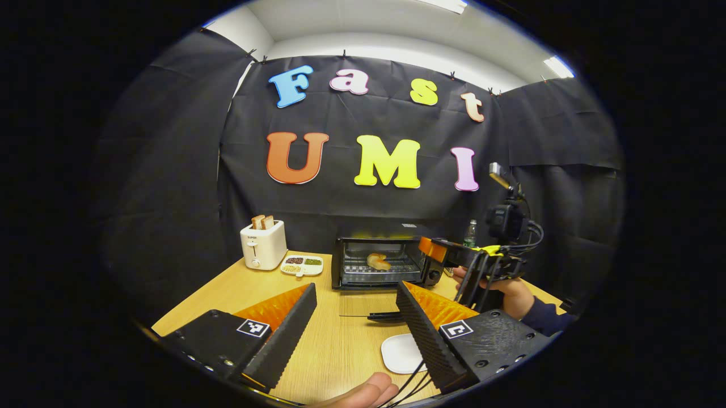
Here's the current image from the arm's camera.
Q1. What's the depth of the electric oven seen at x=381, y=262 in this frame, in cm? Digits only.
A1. 49.8

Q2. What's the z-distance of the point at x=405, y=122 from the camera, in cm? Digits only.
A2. 84.2

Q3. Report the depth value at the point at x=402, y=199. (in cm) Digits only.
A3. 86.0

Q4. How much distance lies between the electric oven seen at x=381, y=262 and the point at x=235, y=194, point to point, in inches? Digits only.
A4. 29.2

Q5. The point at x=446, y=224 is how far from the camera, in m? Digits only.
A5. 0.864

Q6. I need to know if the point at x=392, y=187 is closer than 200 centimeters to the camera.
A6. Yes.

